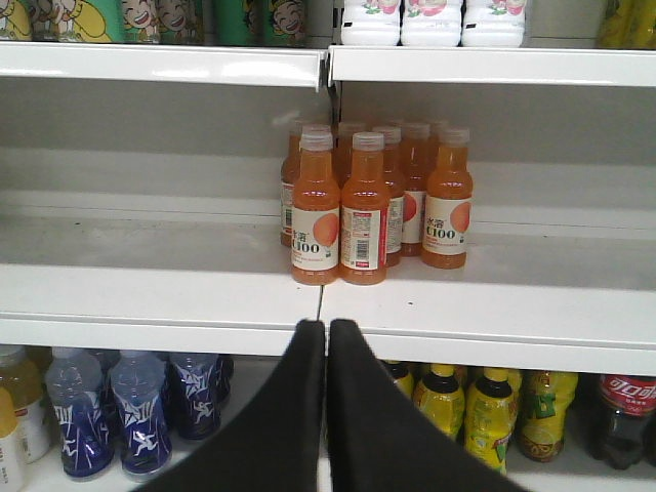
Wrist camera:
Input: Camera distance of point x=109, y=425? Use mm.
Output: 738 mm
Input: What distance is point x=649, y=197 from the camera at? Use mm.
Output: 827 mm
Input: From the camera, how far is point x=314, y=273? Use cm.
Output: 66.0 cm
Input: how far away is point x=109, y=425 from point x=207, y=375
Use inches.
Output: 5.9 in
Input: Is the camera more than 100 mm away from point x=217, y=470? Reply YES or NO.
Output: NO
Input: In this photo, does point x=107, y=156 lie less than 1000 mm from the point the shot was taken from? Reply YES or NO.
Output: YES
